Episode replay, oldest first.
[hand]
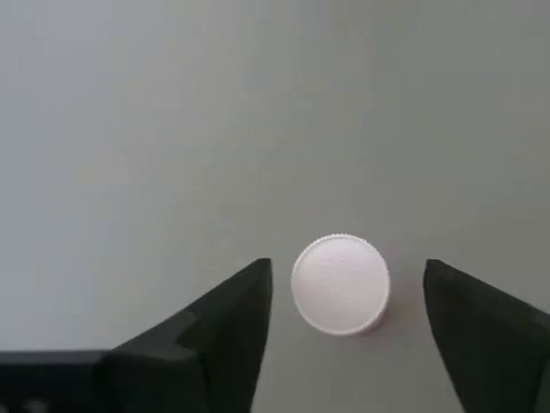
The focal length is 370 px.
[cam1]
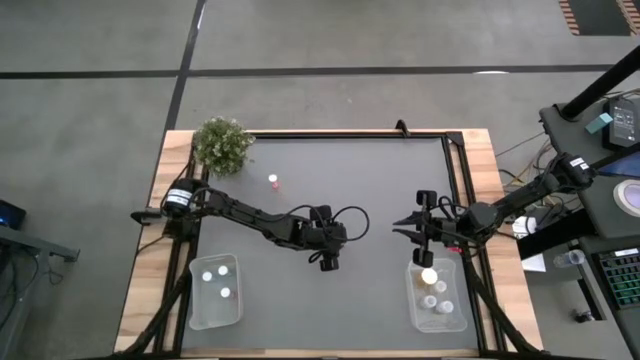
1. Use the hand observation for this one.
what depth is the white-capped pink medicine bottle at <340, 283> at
About 95 mm
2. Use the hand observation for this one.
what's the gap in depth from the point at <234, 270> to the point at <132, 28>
About 72 mm
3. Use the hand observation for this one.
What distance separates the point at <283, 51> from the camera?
About 206 mm
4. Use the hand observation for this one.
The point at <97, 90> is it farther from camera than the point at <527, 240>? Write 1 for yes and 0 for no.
1
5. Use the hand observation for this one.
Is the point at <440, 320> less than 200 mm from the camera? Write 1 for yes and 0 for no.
1
